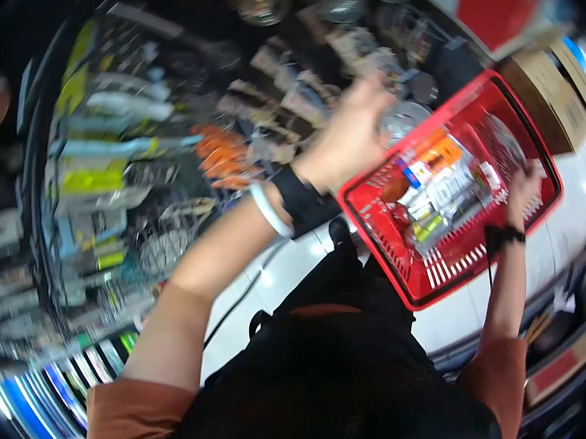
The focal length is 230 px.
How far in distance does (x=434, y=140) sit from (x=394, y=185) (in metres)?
0.18

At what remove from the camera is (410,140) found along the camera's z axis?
395 mm

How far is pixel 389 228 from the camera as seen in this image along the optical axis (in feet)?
1.89

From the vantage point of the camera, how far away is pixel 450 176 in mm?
516

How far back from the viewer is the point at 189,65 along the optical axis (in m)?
0.34

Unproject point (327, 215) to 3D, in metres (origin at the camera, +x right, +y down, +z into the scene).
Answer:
(0.039, -0.005, 0.263)

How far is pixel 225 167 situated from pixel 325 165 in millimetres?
328

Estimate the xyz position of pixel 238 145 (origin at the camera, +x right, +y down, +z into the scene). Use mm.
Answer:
(-134, -181, 538)

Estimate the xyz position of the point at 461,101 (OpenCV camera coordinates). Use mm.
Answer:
(329, -226, 319)

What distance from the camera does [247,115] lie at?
1.702ft

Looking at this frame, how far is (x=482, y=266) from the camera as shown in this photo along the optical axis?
36.1 cm

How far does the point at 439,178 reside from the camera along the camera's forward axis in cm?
52.8

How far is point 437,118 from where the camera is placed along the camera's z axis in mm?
358

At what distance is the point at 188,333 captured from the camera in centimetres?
20.5
